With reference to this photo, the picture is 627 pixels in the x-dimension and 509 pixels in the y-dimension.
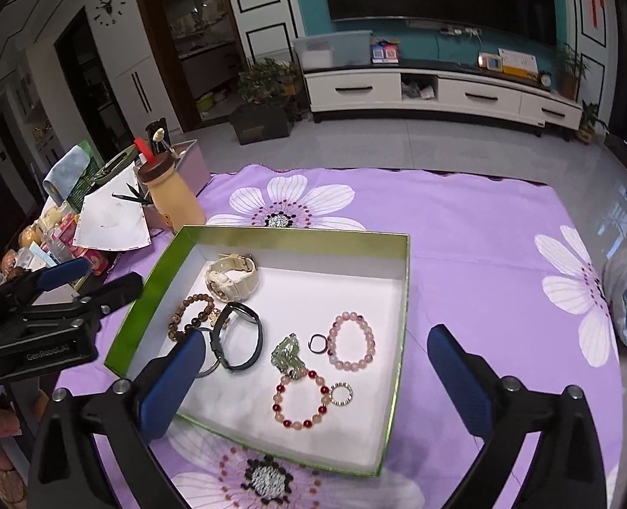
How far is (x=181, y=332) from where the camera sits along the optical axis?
0.953ft

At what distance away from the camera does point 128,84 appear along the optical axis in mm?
1834

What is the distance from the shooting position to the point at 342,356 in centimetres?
24.9

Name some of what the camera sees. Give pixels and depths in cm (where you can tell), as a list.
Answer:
- brown bracelet [189,315]
- pink bracelet [351,347]
- sparkly ring [341,394]
- cream watch [232,274]
- purple cloth [473,253]: 29.7 cm
- red-and-pink bracelet [299,399]

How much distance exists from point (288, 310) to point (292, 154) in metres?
1.358

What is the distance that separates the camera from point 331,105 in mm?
1572

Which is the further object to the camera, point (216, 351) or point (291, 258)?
point (291, 258)

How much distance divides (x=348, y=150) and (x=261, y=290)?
49.88 inches

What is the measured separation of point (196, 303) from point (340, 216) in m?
0.236

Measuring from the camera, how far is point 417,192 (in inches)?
15.36

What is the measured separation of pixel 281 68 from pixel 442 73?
107.7cm

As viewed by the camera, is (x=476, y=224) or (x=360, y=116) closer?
(x=476, y=224)

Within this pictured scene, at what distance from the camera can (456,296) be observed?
0.266m

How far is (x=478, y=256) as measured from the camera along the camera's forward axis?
0.292m

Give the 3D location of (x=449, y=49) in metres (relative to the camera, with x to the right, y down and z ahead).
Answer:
(0.942, -1.432, 1.264)

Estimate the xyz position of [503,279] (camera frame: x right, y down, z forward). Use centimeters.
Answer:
(22.8, 3.0, 26.3)

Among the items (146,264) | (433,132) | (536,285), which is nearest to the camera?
(536,285)

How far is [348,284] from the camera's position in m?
0.301
